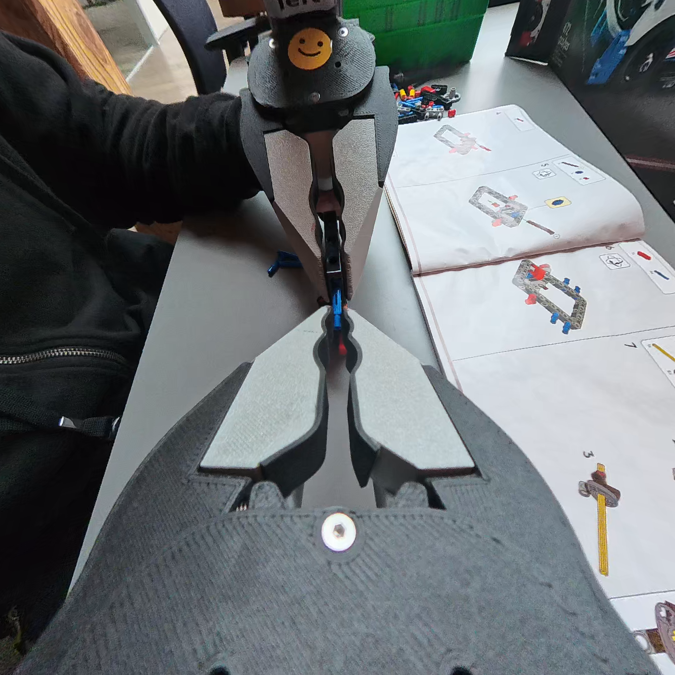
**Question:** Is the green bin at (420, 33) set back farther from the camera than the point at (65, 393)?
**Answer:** Yes.

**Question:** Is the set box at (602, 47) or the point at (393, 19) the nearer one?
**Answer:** set box at (602, 47)

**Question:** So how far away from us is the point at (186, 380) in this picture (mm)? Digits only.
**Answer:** 228

